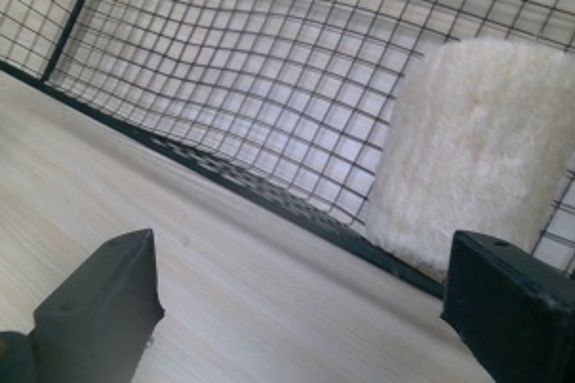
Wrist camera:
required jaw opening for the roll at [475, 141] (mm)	62
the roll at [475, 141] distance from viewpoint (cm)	14
